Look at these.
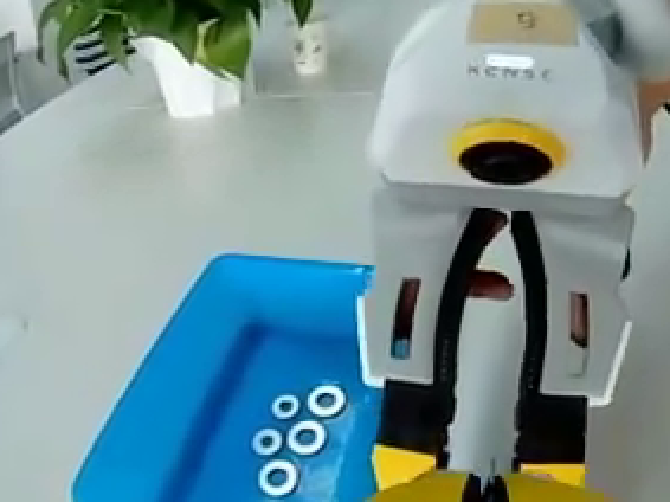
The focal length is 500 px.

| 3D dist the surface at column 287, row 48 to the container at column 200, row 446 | 82 cm |
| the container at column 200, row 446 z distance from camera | 25 cm |
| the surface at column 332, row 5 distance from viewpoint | 129 cm |
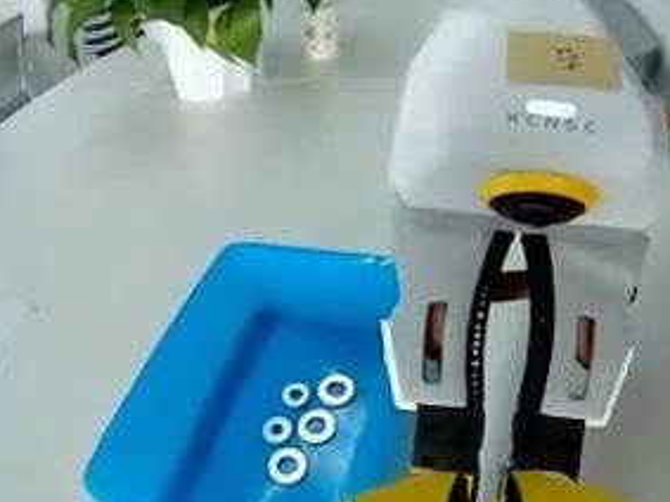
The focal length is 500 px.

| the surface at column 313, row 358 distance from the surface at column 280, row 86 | 48 cm |
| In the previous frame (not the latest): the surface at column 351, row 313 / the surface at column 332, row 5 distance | 124 cm |
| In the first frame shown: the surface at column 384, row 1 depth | 126 cm |
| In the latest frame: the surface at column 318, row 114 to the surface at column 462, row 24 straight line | 47 cm |
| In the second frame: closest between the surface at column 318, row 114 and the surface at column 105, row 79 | The surface at column 318, row 114 |
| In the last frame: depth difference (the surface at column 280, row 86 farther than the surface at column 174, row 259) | 28 cm |
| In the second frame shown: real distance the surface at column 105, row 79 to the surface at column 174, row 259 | 71 cm |
